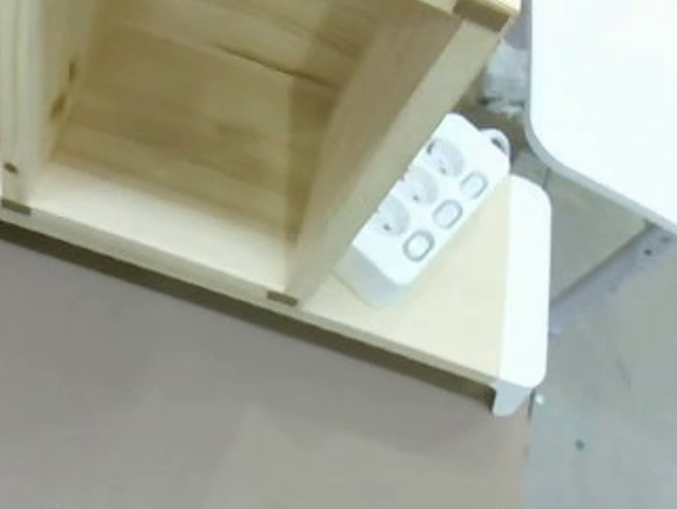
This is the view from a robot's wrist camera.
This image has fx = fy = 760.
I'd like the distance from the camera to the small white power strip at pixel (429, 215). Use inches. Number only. 21.9
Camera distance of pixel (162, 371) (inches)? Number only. 20.5
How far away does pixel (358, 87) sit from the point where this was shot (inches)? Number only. 20.4
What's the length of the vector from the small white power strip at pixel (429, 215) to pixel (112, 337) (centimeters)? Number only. 24.5
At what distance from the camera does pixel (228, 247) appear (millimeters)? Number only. 508
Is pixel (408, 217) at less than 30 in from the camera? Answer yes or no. yes
